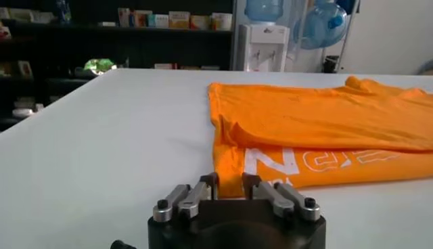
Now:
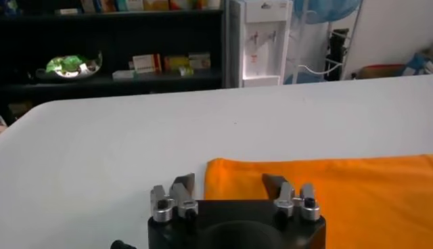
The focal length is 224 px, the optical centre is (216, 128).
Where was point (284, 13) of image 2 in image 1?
[282, 38]
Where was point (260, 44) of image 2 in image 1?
[262, 61]
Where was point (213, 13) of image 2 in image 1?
[224, 33]
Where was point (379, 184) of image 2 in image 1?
[296, 104]
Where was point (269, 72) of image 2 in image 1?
hidden
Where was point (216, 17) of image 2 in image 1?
[227, 37]
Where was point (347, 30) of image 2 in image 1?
[337, 56]
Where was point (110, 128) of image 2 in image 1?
[156, 80]
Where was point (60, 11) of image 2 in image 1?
[102, 23]
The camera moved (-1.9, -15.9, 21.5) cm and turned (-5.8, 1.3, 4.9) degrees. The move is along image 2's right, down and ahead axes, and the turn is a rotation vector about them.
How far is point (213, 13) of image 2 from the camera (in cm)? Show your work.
Match in image 1: (224, 33)
Lens distortion: small
Corrected for the turn = (224, 33) rotated by (5.8, -1.3, -4.9) degrees = (210, 5)
Parallax in y = 5 − 13 = -8 px, too small to triangulate
Depth ≈ 123.4 cm
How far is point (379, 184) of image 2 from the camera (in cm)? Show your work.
Match in image 1: (296, 104)
Lens distortion: small
Corrected for the turn = (296, 104) rotated by (5.8, -1.3, -4.9) degrees = (288, 74)
Parallax in y = 74 − 184 = -110 px
Pixels from centre = 74 − 128 = -54 px
Depth = (focal length × move down − pixels from centre × move ahead) ÷ parallax = (224 × (-15.9) − (-54) × 21.5) ÷ (-110) = (-3561.6 − (-1161)) ÷ (-110) = -2400.6 ÷ (-110) = 21.8 cm
